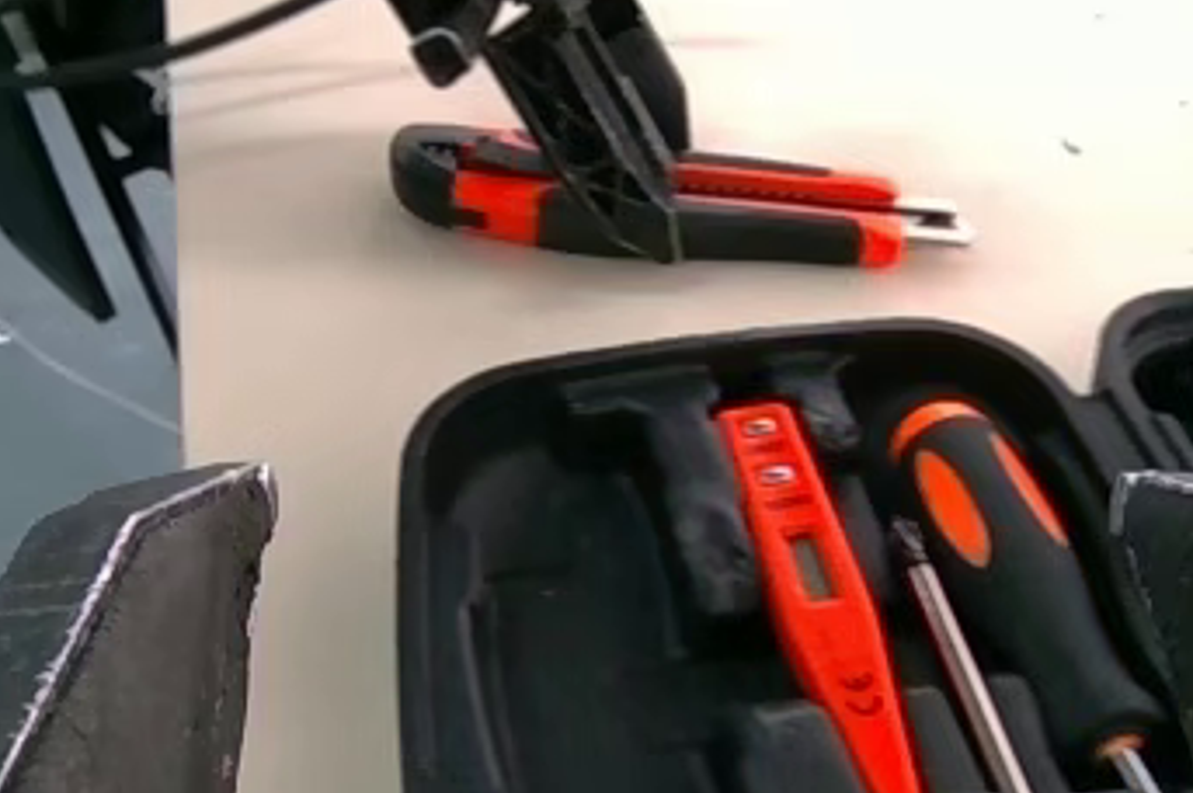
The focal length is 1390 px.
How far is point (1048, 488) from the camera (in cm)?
28.2
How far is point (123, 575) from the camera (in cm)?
7.3
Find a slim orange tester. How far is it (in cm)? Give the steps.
Pixel: (815, 599)
Endpoints: (779, 645), (878, 612)
Apparent size = √((878 - 779)² + (645 - 612)²) = 104 px
Real size ≈ 2.0 cm
Distance = focal length · real size / apparent size = 1390 · 2.0 / 104 = 26.7 cm
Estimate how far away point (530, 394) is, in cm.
29.0
